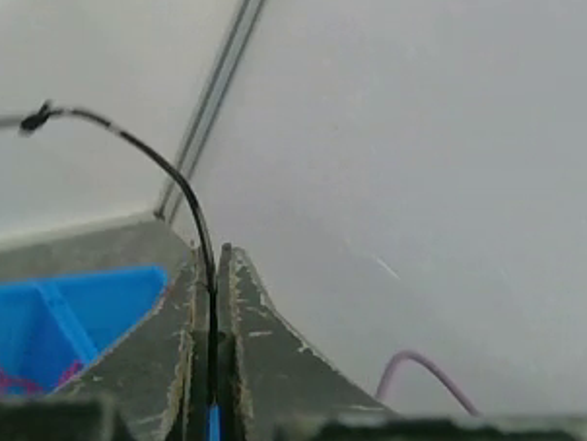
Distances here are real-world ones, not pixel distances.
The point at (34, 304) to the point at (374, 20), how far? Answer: 0.541 meters.
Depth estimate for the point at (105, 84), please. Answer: 0.976 meters.
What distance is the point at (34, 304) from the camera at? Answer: 0.782 meters.
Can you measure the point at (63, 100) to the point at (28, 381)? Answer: 0.350 meters.
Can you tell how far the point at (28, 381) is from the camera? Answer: 0.805 meters.
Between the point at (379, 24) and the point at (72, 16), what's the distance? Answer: 0.382 meters.
